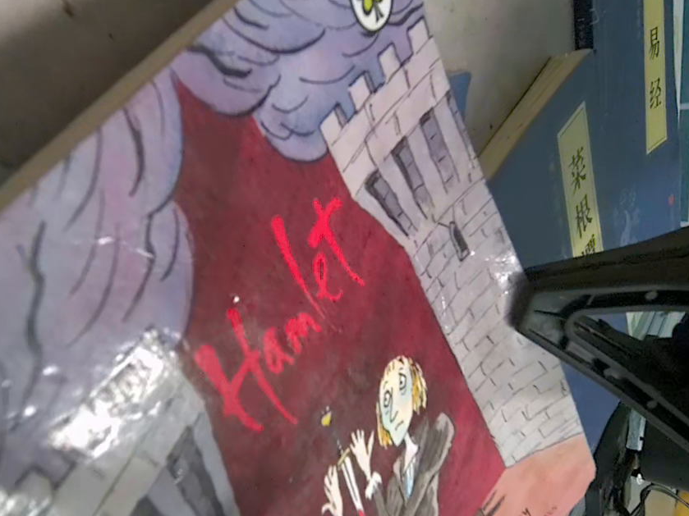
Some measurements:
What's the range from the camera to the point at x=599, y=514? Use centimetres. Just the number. 36.3
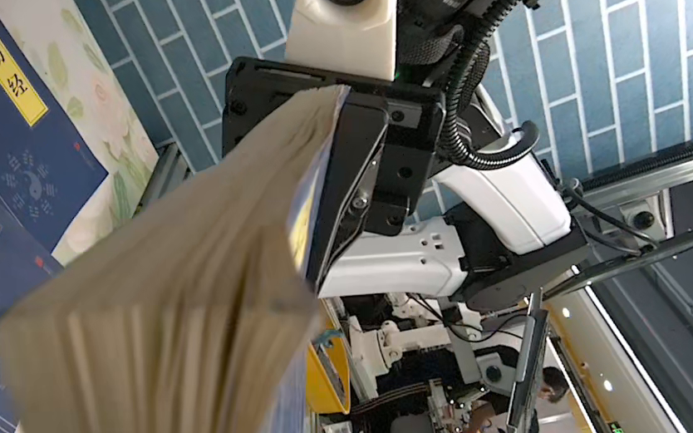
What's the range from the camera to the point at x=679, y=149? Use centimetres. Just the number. 87.1
